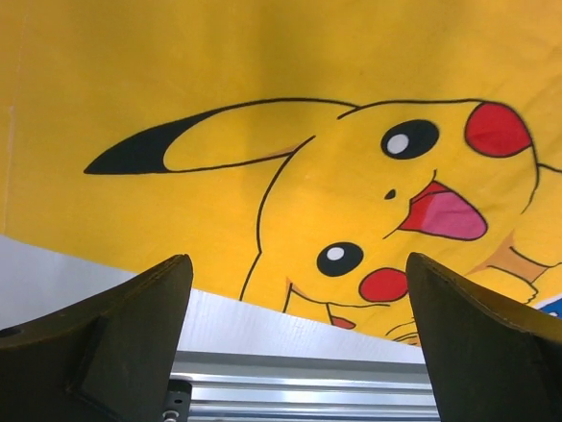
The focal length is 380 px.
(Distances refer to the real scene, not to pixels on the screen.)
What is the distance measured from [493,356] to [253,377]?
0.866 ft

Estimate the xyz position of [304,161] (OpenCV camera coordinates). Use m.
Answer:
(0.012, -0.025, 0.191)

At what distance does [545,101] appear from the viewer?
179 millimetres

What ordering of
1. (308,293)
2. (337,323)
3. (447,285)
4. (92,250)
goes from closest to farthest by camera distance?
(447,285), (92,250), (308,293), (337,323)

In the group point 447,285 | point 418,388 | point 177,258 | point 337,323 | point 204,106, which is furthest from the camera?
point 418,388

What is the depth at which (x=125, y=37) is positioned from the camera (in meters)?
0.152

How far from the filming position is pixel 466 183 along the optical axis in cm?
20.6

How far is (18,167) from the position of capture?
0.183 metres

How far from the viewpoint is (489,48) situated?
163 mm

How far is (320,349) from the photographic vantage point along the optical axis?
0.978ft

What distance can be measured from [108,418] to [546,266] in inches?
11.11

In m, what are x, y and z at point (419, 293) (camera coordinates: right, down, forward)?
(0.049, 0.029, 0.130)

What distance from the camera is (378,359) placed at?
1.031 feet

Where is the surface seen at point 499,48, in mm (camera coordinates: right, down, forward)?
(98, -73, 163)

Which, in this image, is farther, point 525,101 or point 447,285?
point 525,101

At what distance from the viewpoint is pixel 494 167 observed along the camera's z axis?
20.1 centimetres

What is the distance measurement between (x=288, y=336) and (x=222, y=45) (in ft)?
0.691

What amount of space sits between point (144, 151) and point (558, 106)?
0.676 ft

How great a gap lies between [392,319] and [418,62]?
0.188 m

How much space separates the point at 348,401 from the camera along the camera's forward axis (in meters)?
0.351

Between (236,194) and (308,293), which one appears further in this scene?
(308,293)

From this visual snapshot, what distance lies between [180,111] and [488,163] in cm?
16.2

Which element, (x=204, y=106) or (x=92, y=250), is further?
(x=92, y=250)
